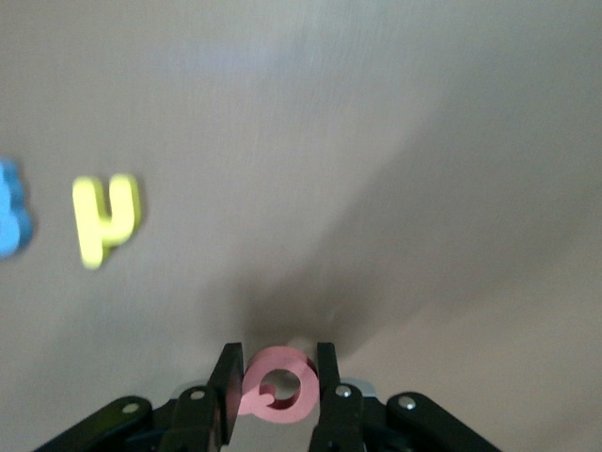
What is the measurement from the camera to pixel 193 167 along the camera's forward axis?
0.155 meters

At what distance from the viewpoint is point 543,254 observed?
174 mm

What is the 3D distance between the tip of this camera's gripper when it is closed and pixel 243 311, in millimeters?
27

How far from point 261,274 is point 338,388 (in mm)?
63

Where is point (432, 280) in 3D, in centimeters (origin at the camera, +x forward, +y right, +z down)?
(17.1, 6.1, 2.5)

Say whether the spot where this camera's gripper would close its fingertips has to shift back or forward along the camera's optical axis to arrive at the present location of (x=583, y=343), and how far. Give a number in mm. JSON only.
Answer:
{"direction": "forward", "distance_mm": 19}

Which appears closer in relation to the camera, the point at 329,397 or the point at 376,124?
the point at 329,397

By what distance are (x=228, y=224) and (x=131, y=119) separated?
0.194 feet

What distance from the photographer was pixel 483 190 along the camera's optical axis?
6.59 inches

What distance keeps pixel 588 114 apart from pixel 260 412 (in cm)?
19.8

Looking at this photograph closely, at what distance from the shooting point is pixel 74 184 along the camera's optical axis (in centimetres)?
15.2

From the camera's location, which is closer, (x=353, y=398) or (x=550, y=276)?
(x=353, y=398)

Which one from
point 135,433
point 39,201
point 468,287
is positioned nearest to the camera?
point 135,433

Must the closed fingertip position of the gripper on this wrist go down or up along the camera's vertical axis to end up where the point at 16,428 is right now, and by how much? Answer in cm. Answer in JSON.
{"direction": "down", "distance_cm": 3.2}

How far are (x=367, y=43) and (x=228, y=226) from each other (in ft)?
0.323

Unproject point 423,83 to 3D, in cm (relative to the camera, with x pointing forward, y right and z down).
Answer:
(15.8, 5.3, -6.3)

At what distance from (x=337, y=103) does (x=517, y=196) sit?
9.5cm

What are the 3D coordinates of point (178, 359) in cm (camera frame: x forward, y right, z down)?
(16.6, -5.7, 6.0)

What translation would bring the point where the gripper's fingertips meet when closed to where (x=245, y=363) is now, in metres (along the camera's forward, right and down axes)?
(0.005, -0.016, 0.003)

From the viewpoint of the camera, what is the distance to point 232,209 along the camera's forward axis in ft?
0.522

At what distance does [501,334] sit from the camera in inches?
7.00

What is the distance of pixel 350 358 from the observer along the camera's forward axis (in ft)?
0.567

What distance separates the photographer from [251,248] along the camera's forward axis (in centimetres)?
16.2

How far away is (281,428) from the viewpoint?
0.575ft

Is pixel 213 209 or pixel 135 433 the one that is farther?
pixel 213 209

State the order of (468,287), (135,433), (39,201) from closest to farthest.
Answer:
(135,433) < (39,201) < (468,287)

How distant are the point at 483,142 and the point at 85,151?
0.569 ft
